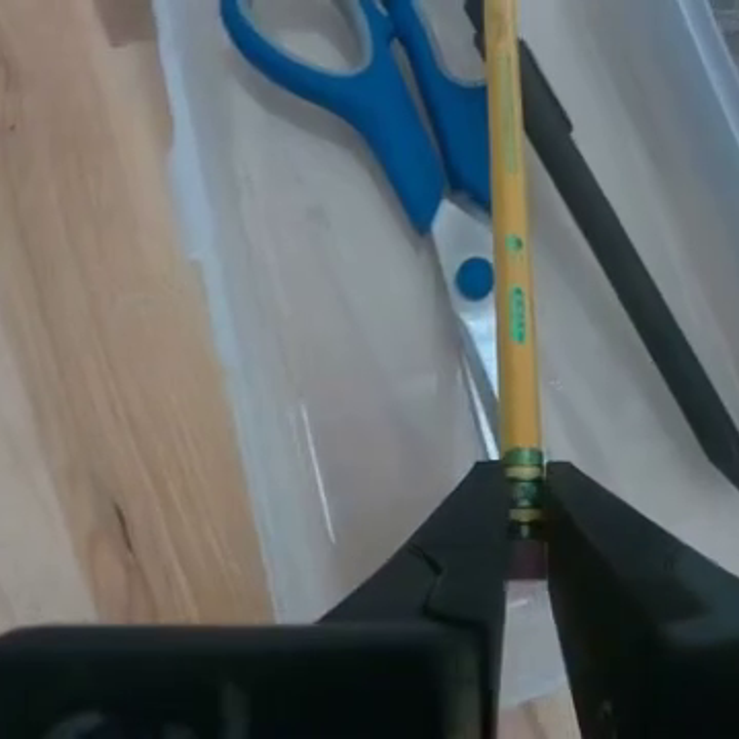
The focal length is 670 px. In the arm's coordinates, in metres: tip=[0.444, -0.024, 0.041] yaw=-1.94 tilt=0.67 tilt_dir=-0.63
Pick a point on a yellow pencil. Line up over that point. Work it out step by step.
Yellow pencil: at (510, 245)
Where the gripper would land: (459, 514)
Offset right in the picture ≈ -0.001 m
Offset up in the picture ≈ 0.044 m
Picture right, in the arm's axes = (cos(yaw), sin(yaw)) = (cos(-1.94), sin(-1.94)) = (-0.361, -0.933)
Picture up, in the arm's axes = (-sin(yaw), cos(yaw)) = (0.933, -0.361)
Move = offset right × picture right + offset up × picture up = -0.001 × (-0.361, -0.933) + 0.044 × (0.933, -0.361) = (0.041, -0.015) m
Goal = tip + move = (0.444, -0.024) + (0.041, -0.015) = (0.485, -0.039) m
Length of the move = √(0.041² + (-0.015)²) = 0.044 m
Already lined up (within 0.02 m)? 0.044 ≥ 0.02, so no
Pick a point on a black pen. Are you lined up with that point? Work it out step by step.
Black pen: at (623, 267)
Where the gripper would land: (459, 514)
Offset right in the picture ≈ 0.039 m
Offset up in the picture ≈ 0.060 m
Picture right, in the arm's axes = (cos(yaw), sin(yaw)) = (cos(-1.94), sin(-1.94)) = (-0.361, -0.933)
Picture up, in the arm's axes = (-sin(yaw), cos(yaw)) = (0.933, -0.361)
Move = offset right × picture right + offset up × picture up = 0.039 × (-0.361, -0.933) + 0.060 × (0.933, -0.361) = (0.042, -0.058) m
Goal = tip + move = (0.444, -0.024) + (0.042, -0.058) = (0.486, -0.082) m
Length of the move = √(0.042² + (-0.058)²) = 0.072 m
Lined up (within 0.02 m)? 0.072 ≥ 0.02, so no
